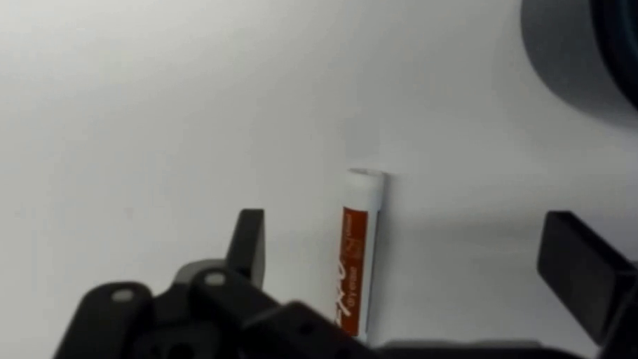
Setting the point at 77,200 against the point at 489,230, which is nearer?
the point at 489,230

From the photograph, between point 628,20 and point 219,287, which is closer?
point 219,287

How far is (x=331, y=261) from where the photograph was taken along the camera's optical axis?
269 millimetres

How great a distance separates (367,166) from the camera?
25.7 cm

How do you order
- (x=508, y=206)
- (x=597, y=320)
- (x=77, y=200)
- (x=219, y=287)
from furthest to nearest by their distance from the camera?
(x=77, y=200)
(x=508, y=206)
(x=597, y=320)
(x=219, y=287)

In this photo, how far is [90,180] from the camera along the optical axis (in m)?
0.28

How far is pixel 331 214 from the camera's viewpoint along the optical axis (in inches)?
10.39

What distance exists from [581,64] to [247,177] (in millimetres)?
160

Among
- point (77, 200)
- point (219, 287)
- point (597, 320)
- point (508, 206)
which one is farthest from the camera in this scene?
point (77, 200)

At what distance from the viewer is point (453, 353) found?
9.6 cm

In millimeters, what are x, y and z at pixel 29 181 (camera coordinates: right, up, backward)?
(-161, -1, -280)

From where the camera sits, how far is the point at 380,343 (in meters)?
0.28

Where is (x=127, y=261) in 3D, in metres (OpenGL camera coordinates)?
(-0.107, -0.045, -0.284)

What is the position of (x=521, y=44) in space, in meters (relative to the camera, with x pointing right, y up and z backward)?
(0.092, 0.062, -0.236)

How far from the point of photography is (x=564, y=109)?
9.38 inches

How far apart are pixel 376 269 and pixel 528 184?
8.5 cm

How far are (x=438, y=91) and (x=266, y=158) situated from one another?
0.298 feet

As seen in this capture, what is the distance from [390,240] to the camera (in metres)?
0.26

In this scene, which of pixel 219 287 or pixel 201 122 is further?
pixel 201 122

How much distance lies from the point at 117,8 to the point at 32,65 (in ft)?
0.19

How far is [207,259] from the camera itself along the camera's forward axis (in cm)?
25.7

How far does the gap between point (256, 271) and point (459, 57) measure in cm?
15.7

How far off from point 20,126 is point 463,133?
9.16 inches
